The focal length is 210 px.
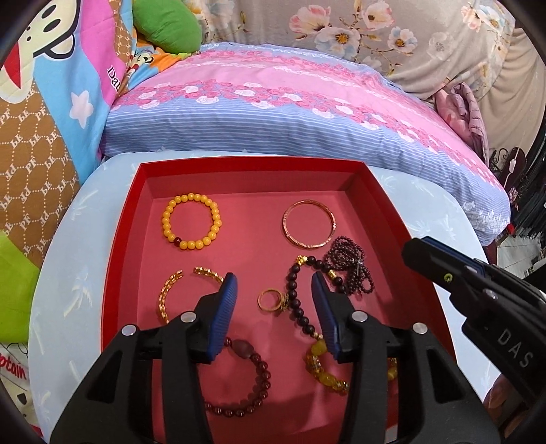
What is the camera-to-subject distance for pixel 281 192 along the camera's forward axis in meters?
0.232

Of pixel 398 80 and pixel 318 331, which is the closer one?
pixel 318 331

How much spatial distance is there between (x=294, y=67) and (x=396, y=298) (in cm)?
67.4

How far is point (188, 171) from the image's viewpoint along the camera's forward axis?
0.188 m

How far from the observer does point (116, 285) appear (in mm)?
112

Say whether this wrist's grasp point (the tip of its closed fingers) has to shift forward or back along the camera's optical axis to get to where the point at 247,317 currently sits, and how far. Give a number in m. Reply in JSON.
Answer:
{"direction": "forward", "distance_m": 0.019}

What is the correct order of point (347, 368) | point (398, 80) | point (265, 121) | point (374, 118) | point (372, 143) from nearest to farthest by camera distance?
point (347, 368)
point (265, 121)
point (372, 143)
point (374, 118)
point (398, 80)

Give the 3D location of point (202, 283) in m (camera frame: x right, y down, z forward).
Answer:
(-0.058, 0.050, 0.161)

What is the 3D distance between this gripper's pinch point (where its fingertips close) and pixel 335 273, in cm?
8.0

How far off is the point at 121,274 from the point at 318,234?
18.1 cm

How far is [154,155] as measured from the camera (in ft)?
0.831

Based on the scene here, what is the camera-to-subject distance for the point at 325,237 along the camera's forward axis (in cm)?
20.6

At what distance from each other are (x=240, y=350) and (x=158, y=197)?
17.1 centimetres

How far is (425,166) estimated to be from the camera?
13.18 inches

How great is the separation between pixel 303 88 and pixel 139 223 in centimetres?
42.9

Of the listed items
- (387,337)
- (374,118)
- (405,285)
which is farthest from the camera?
(374,118)

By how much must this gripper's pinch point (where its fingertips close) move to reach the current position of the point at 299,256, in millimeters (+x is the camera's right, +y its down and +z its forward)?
(24, -4, 53)

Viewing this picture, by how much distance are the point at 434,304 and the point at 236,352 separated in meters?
0.161

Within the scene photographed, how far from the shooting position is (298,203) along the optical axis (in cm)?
22.5

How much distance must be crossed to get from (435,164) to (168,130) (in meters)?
0.514

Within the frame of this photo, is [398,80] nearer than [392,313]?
No

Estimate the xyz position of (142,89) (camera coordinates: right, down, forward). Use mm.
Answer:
(-278, -283, 318)

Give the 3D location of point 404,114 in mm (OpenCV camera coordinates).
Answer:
(398, -325, 481)

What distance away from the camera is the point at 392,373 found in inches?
4.71

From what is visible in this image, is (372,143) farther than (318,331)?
Yes

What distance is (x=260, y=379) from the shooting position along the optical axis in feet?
0.396

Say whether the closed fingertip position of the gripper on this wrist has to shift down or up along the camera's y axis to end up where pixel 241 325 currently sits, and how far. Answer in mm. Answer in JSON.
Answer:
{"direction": "down", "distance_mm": 44}
